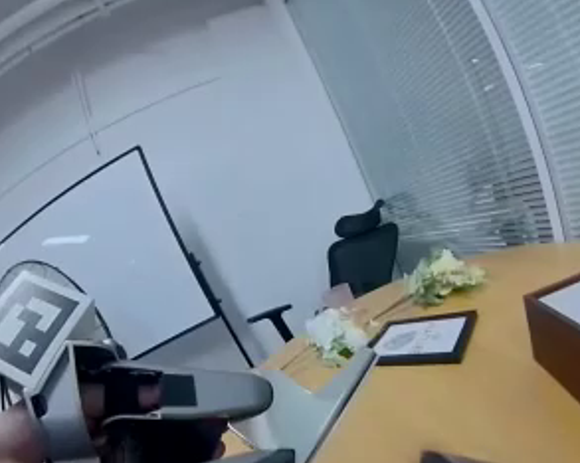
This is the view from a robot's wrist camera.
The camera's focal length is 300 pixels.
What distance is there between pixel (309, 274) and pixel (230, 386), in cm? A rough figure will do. 159 centimeters
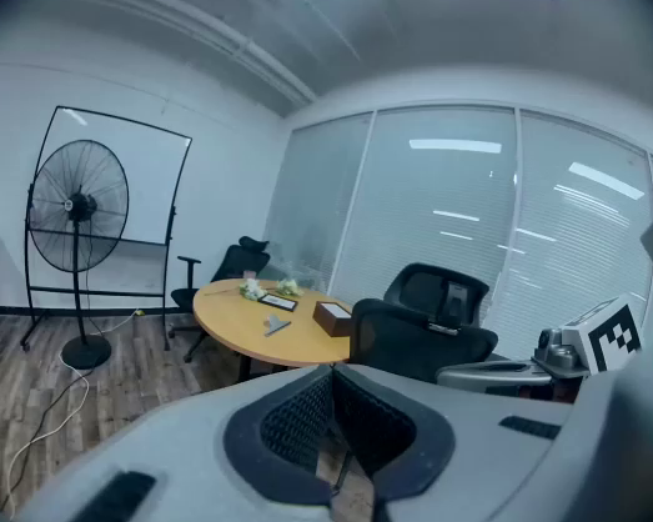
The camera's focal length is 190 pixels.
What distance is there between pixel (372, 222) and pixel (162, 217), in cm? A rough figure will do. 162 centimeters
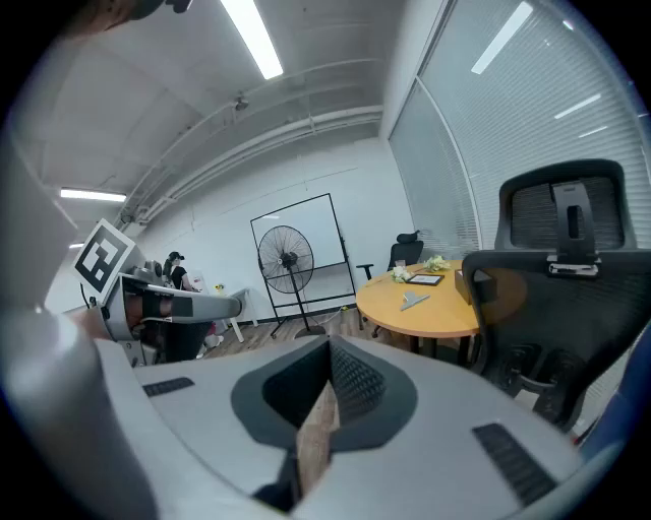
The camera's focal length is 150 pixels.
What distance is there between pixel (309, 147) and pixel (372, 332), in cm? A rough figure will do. 278 centimeters
